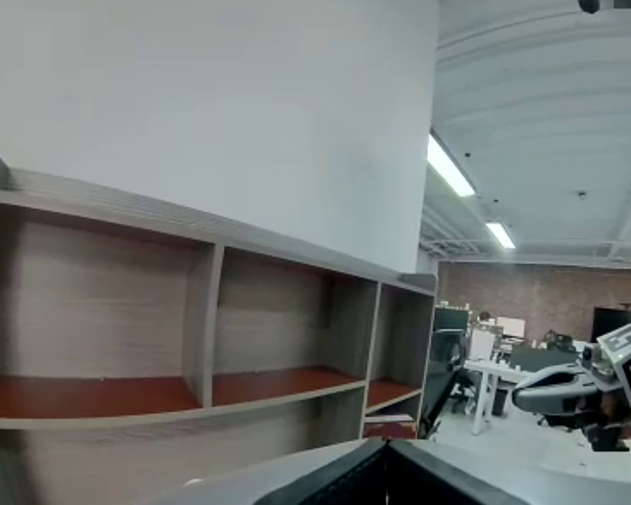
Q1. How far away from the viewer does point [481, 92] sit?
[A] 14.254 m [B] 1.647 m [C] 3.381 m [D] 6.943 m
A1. B

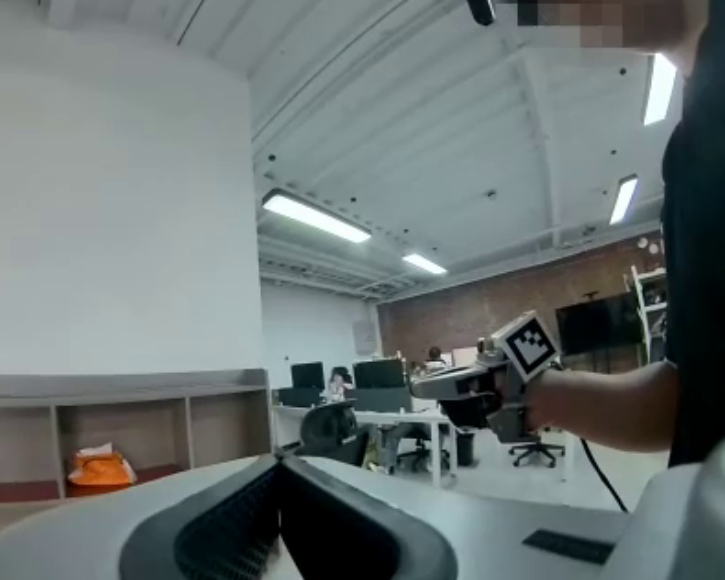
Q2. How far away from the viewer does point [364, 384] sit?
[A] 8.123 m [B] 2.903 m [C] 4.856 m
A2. B

